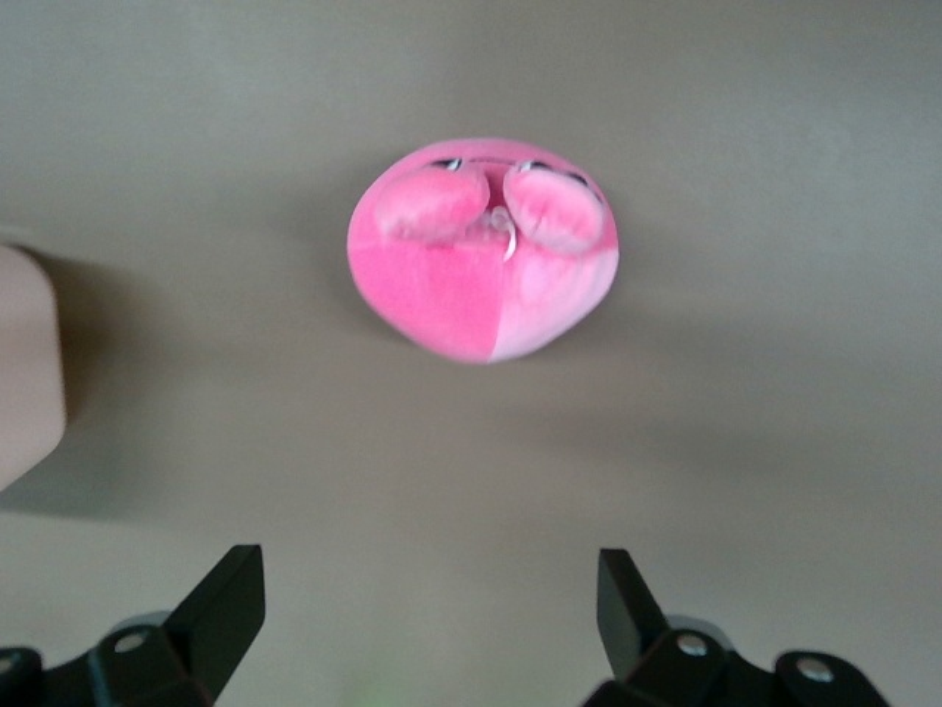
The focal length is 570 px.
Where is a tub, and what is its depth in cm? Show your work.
Pixel: (22, 370)
Edges: (33, 259), (33, 466)
Apparent span = 466 − 259 = 207 px
Real span ≈ 16.7 cm
Depth = focal length × real span / apparent span = 570 × 16.7 / 207 = 46.0 cm
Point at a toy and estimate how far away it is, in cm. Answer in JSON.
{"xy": [484, 273], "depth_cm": 32.4}
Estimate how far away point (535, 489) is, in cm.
53.1
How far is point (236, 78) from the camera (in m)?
0.432
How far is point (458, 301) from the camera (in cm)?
34.0
